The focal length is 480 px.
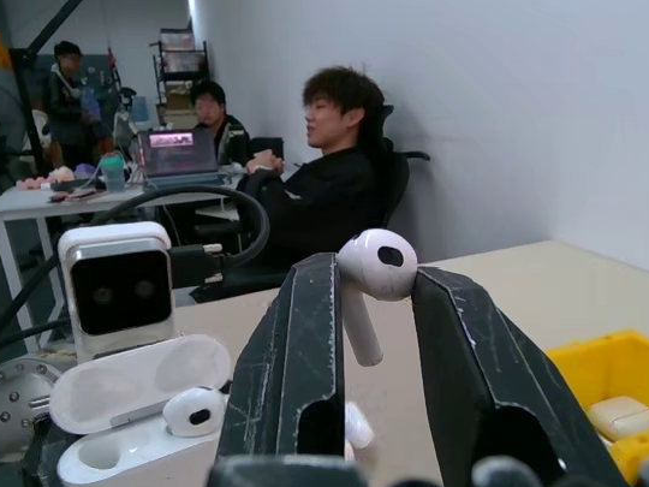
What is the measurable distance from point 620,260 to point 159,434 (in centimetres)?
78.5

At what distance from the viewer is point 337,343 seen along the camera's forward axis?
67mm

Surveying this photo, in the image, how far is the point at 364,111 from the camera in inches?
50.35

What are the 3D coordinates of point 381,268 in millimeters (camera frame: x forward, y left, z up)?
(97, -12, -5)

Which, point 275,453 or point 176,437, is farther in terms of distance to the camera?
point 176,437

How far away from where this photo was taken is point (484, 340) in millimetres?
67

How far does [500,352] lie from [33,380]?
26.0cm

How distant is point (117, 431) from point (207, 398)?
0.027 metres

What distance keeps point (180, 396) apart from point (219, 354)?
0.019 metres

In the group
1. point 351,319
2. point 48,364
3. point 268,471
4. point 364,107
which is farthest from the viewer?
point 364,107

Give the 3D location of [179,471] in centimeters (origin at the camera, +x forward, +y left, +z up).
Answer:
(14.1, 4.3, -6.8)

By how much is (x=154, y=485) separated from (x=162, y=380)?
1.16 inches

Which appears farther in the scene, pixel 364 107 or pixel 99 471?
pixel 364 107

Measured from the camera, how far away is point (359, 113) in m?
1.272

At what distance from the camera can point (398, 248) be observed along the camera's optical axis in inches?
3.92

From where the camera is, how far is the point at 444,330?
75 mm

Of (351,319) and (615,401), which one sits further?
(615,401)

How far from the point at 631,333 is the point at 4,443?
0.449 meters

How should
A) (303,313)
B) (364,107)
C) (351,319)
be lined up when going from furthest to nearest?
(364,107)
(351,319)
(303,313)

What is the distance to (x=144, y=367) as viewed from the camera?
0.148 m

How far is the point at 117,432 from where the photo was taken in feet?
0.463

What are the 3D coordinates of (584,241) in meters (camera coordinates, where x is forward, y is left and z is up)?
(0.790, -0.442, 0.004)

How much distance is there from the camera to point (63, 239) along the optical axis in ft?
0.695
